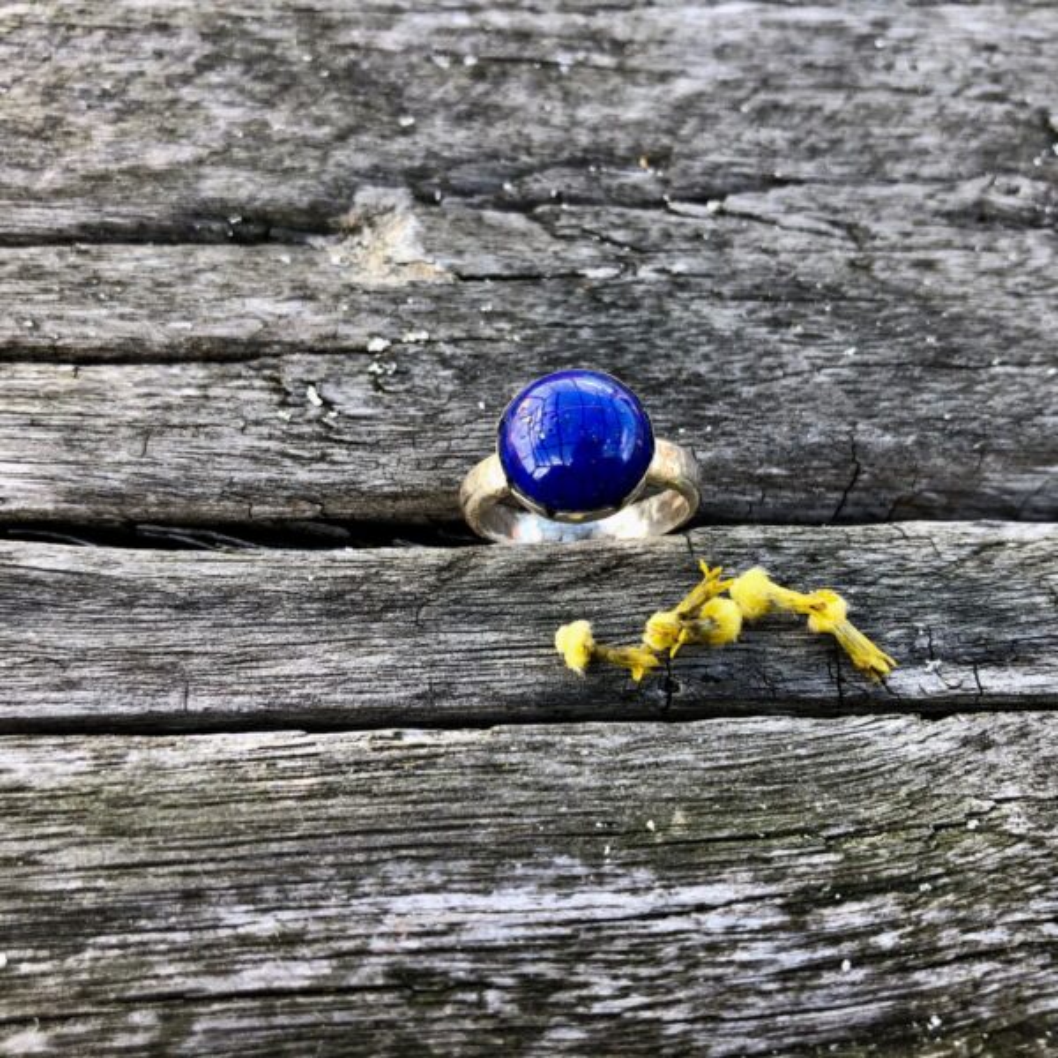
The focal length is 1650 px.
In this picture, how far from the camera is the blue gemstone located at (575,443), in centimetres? About 14.3 cm.
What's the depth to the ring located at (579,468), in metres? I'd say 0.144 m.
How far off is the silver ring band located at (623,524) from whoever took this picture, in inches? Estimated at 6.5 in.
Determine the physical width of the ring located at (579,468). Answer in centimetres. I'd estimate 2.0 cm.
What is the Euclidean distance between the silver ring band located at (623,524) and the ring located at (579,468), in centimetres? About 2.3 cm apart.
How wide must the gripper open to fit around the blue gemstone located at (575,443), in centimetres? Somewhere near 1.4 cm.
